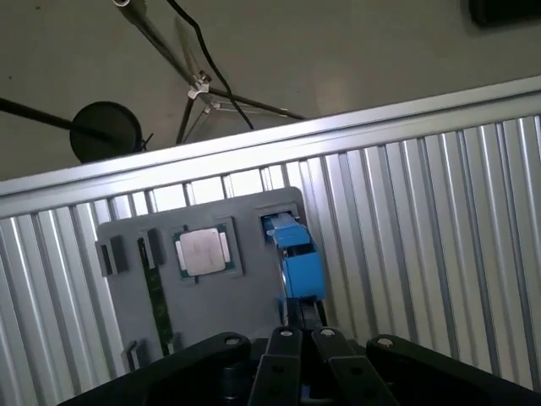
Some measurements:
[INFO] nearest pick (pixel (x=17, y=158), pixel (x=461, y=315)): pixel (x=461, y=315)
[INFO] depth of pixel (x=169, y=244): 32.4 cm
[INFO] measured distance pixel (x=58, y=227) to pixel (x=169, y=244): 11.8 cm
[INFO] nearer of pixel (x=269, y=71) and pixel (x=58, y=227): pixel (x=58, y=227)
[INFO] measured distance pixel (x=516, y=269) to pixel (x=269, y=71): 96.3 cm
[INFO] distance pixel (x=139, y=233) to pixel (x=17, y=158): 115.5 cm
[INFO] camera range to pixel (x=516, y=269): 34.1 cm
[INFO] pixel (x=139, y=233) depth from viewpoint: 30.5 cm
